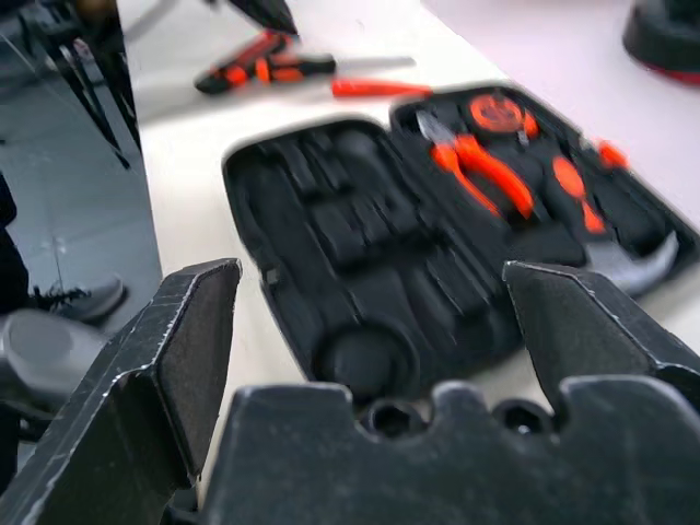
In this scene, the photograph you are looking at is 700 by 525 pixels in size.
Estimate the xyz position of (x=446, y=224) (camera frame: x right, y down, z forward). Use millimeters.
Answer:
(69, -24, 305)

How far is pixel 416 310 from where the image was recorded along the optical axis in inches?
10.53

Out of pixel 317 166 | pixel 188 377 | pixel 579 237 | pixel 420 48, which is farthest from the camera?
pixel 420 48

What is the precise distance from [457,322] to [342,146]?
18.2 cm

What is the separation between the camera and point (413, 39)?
518 mm

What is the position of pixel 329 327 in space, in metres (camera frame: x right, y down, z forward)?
(-0.011, 0.041, 0.262)

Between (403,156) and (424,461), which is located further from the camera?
(403,156)

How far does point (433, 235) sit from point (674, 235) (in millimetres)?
159

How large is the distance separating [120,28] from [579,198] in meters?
0.567

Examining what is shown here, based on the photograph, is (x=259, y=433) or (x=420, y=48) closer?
(x=259, y=433)

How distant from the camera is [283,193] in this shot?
13.66 inches

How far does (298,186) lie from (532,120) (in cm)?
20.8

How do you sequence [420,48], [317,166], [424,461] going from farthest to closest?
[420,48] → [317,166] → [424,461]

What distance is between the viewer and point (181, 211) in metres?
0.344

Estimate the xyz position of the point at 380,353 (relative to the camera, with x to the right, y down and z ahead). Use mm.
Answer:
(19, 55, 253)

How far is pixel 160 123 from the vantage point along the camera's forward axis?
41.7 centimetres

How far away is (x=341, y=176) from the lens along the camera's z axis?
0.347 meters

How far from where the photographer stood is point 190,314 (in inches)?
2.72

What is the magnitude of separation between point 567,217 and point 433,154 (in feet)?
0.362

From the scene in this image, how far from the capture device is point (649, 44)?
45.6 centimetres

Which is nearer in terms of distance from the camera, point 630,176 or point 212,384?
point 212,384

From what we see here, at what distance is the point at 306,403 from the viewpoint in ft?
0.166

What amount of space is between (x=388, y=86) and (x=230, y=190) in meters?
0.215
